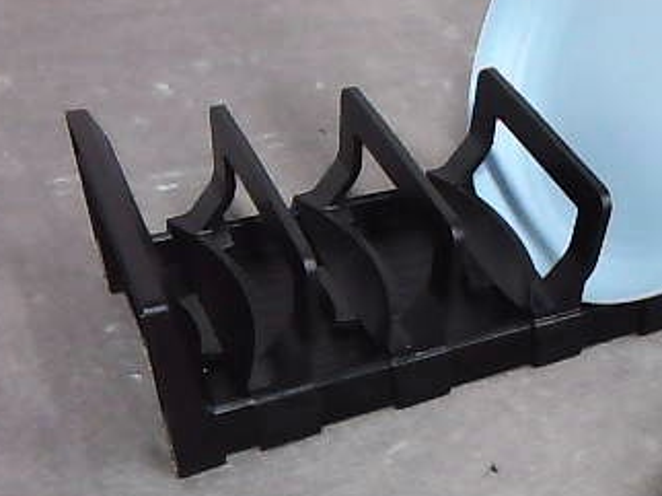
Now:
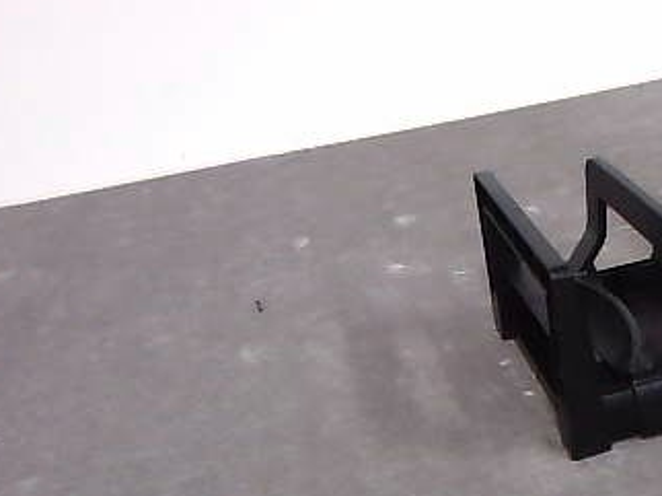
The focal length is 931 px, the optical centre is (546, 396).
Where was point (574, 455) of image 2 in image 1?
[182, 472]
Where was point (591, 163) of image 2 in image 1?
[219, 108]
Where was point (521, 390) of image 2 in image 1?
[127, 371]
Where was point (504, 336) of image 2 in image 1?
[112, 287]
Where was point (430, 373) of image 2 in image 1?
[16, 338]
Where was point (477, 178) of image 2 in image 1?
[70, 118]
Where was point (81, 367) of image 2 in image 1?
out of view
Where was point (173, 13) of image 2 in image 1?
out of view
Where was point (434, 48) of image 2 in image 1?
out of view
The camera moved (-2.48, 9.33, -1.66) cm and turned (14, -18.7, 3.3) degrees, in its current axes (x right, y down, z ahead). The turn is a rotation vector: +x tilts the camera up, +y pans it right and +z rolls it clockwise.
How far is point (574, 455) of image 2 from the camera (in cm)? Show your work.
In image 1: (182, 472)
Lens distortion: small
Without the rotation = (182, 472) rotated by (-14, 18.7, -3.3) degrees = (506, 711)
Parallax in y = 711 - 455 = 256 px
Pixels from centre = 711 - 396 = 315 px
Depth = (focal length * move down - pixels from centre * move ahead) / parallax = (931 * 9.33 - 315 * (-1.66)) / 256 = (8686.23 - (-522.9)) / 256 = 9209.13 / 256 = 36.0 cm
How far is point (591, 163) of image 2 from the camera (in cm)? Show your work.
In image 1: (219, 108)
Lens distortion: small
Without the rotation = (219, 108) rotated by (-14, 18.7, -3.3) degrees = (535, 364)
Parallax in y = 364 - 163 = 201 px
Pixels from centre = 364 - 396 = -32 px
Depth = (focal length * move down - pixels from centre * move ahead) / parallax = (931 * 9.33 - (-32) * (-1.66)) / 201 = (8686.23 - 53.12) / 201 = 8633.11 / 201 = 43.0 cm
